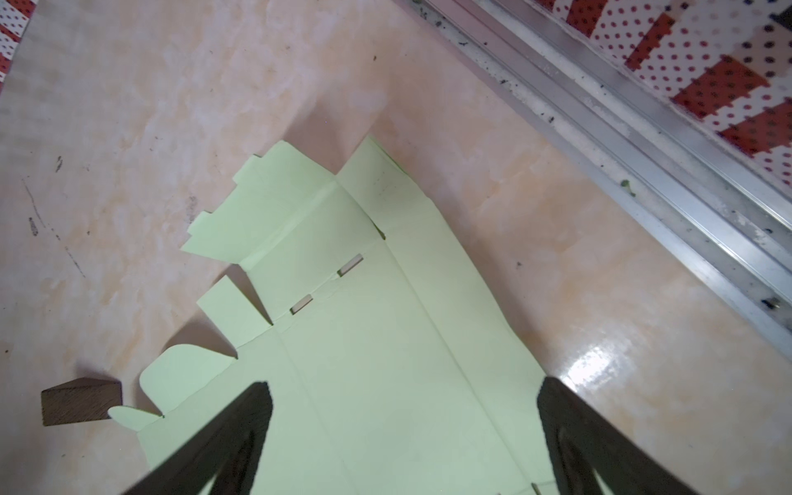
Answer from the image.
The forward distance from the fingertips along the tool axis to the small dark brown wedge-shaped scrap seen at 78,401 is 9.9 centimetres.
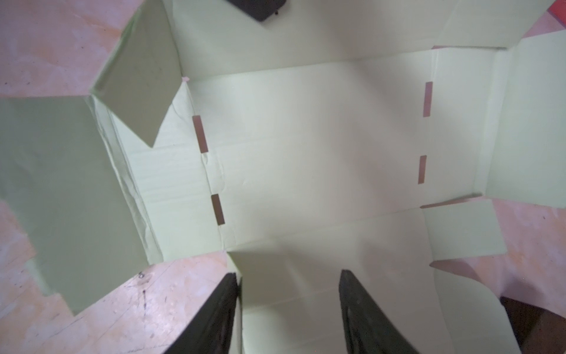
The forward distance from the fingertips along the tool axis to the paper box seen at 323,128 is 6.5 centimetres.
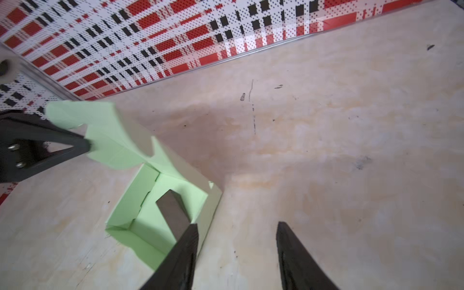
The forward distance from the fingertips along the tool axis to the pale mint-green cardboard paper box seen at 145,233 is 11.0 centimetres.
